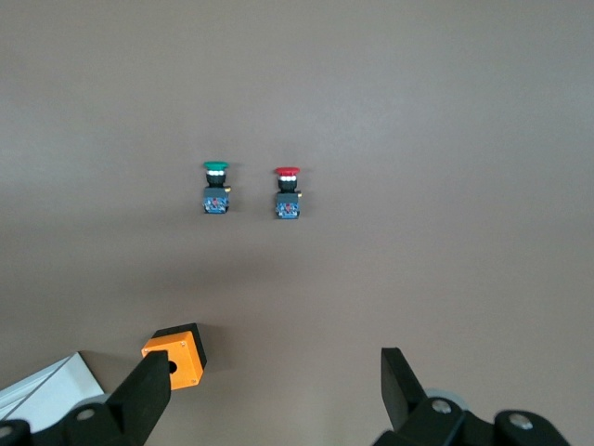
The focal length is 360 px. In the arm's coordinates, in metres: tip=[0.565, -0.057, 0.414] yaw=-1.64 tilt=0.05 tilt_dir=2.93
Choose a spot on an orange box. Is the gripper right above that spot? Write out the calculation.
Orange box: at (182, 346)
Where the gripper would land: (291, 220)
Error right in the image ≈ -0.172 m
Error up in the image ≈ -0.189 m
Image right, in the arm's axes = (cos(yaw), sin(yaw)) = (cos(-1.64), sin(-1.64)) = (-0.069, -0.998)
Image up, in the arm's axes = (-sin(yaw), cos(yaw)) = (0.998, -0.069)
Move = error right × image right + error up × image up = -0.172 × (-0.069, -0.998) + (-0.189) × (0.998, -0.069) = (-0.177, 0.185) m
New position = tip + move = (0.565, -0.057) + (-0.177, 0.185) = (0.388, 0.128) m
Distance to move = √((-0.177)² + 0.185²) = 0.256 m
Lined up (within 0.02 m)? 0.256 ≥ 0.02, so no
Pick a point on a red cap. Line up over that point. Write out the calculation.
Red cap: at (283, 171)
Where the gripper would land: (291, 220)
Error right in the image ≈ -0.010 m
Error up in the image ≈ 0.075 m
Image right, in the arm's axes = (cos(yaw), sin(yaw)) = (cos(-1.64), sin(-1.64)) = (-0.069, -0.998)
Image up, in the arm's axes = (-sin(yaw), cos(yaw)) = (0.998, -0.069)
Move = error right × image right + error up × image up = -0.010 × (-0.069, -0.998) + 0.075 × (0.998, -0.069) = (0.076, 0.005) m
New position = tip + move = (0.565, -0.057) + (0.076, 0.005) = (0.641, -0.052) m
Distance to move = √(0.076² + 0.005²) = 0.076 m
Lined up before the move (within 0.02 m)? 0.076 ≥ 0.02, so no
